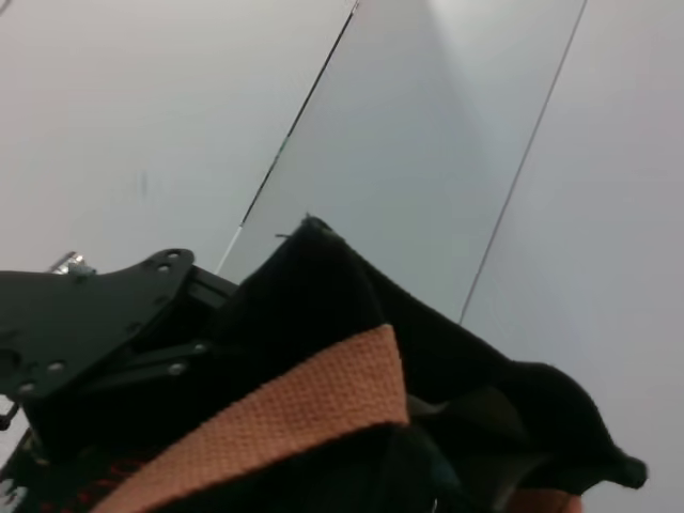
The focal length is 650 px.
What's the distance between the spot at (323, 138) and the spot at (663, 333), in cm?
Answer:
About 57 centimeters.
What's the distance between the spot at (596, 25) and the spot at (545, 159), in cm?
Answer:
About 20 centimeters.
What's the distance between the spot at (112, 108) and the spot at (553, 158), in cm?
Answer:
About 56 centimeters.
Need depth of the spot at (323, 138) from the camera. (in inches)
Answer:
About 39 inches.
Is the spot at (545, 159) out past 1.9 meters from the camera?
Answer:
No.
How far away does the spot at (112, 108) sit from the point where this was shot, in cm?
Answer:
About 86 centimeters.
